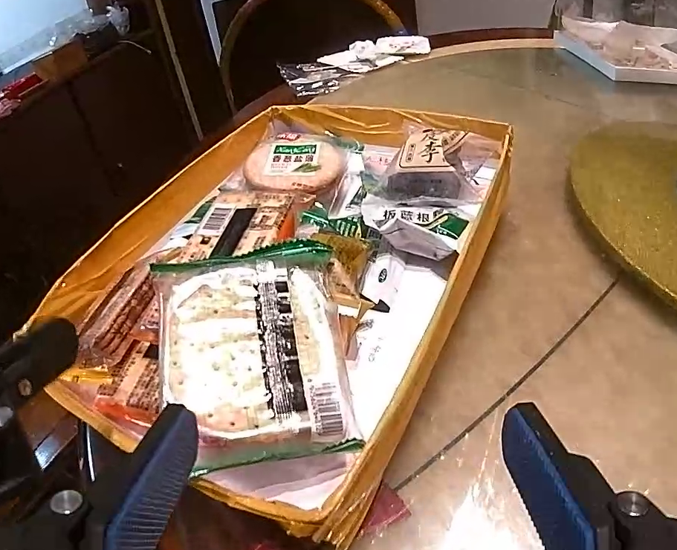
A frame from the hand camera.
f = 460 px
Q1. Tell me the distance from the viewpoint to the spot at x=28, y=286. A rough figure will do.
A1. It's about 854 mm away.

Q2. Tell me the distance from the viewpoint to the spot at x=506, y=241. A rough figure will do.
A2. It's about 332 mm away.

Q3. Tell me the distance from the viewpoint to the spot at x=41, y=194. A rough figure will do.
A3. It's about 913 mm away.

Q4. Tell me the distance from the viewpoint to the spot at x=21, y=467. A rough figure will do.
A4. It's about 79 mm away.

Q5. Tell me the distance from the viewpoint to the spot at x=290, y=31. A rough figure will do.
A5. It's about 1559 mm away.

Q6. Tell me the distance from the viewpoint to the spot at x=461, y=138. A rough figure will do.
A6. It's about 292 mm away.

